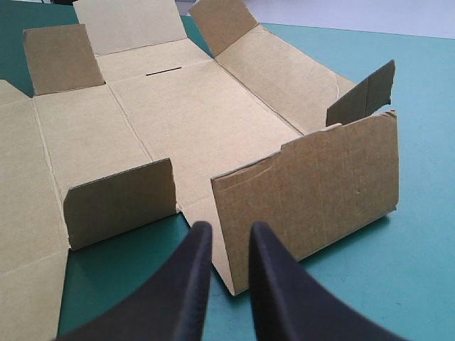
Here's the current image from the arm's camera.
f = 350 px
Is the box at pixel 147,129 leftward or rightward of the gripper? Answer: left
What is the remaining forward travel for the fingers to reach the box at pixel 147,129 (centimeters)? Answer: 31.6 cm
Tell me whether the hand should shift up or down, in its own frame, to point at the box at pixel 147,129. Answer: down
